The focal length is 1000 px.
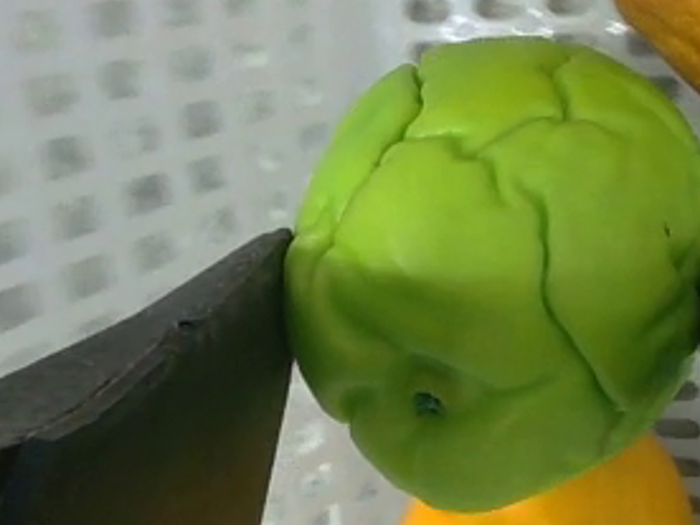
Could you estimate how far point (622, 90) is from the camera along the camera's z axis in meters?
0.138

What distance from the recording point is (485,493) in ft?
0.459

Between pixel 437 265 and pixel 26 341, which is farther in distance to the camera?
pixel 26 341

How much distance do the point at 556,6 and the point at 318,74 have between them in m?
0.052

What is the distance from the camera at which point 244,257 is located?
0.141m

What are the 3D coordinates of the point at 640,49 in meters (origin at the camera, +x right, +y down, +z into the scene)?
(0.057, -0.042, 0.190)

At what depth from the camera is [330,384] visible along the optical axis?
0.139m

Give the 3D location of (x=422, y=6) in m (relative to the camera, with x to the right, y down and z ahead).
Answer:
(0.015, -0.054, 0.208)

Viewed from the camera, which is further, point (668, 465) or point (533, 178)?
point (668, 465)

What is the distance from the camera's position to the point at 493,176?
0.129 meters

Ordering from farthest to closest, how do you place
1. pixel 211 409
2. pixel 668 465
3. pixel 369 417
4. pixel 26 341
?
1. pixel 668 465
2. pixel 26 341
3. pixel 369 417
4. pixel 211 409

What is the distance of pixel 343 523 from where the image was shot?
0.770ft

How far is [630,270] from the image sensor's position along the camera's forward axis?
126 mm

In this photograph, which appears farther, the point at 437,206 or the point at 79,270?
the point at 79,270

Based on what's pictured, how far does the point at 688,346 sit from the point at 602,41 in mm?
81

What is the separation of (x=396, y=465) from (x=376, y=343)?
1.9 cm

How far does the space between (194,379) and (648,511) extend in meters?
0.108

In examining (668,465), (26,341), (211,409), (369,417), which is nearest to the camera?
(211,409)

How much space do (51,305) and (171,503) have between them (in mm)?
77

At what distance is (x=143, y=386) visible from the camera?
0.322ft

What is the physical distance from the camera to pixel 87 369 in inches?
4.05

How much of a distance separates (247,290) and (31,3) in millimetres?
67

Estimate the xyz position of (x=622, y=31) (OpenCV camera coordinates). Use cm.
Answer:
(5.4, -4.6, 19.0)
